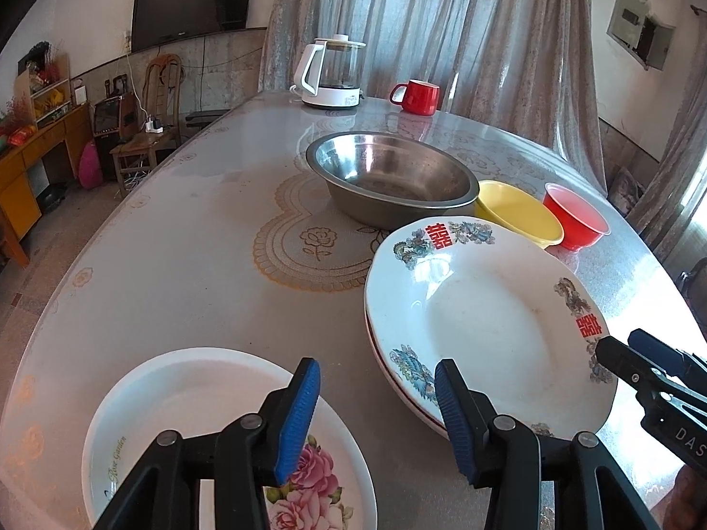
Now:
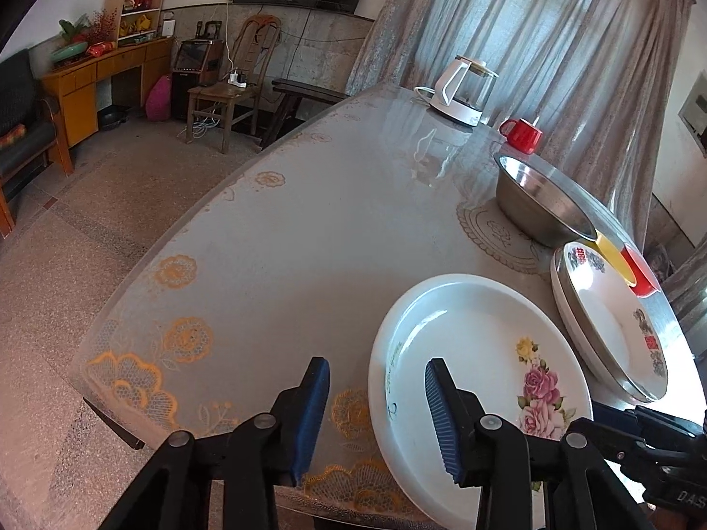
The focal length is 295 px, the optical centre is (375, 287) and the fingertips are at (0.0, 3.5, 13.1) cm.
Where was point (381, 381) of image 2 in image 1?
[87, 476]
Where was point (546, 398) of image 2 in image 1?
[318, 488]
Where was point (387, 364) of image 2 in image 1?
[103, 460]
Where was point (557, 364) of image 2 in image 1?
[325, 443]
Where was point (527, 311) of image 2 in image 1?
[254, 374]
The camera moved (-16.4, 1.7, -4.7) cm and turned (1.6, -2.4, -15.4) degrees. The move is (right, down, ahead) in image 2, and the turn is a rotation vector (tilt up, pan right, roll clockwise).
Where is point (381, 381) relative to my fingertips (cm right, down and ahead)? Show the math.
In image 1: (87, 476)
Lens distortion: too large to triangulate
Depth ~ 11.7 cm
Right of the camera ~ 0.2 cm
Down from the camera ~ 3.9 cm
Offset = (right, down, depth) - fingertips = (0.2, 3.9, 11.7) - (0.0, 3.5, 13.1) = (0.2, 0.4, -1.4) cm
Between the fingers? yes
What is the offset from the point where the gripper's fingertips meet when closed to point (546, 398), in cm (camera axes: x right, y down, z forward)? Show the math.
In image 1: (318, 488)
Lens distortion: too large to triangulate
Depth ~ 16.0 cm
Right of the camera ~ 11.2 cm
Down from the camera ~ 7.3 cm
Offset = (right, down, depth) - fingertips = (11.2, 7.3, 16.0) - (0.0, 3.5, 13.1) = (11.2, 3.8, 2.9) cm
Between the fingers? no
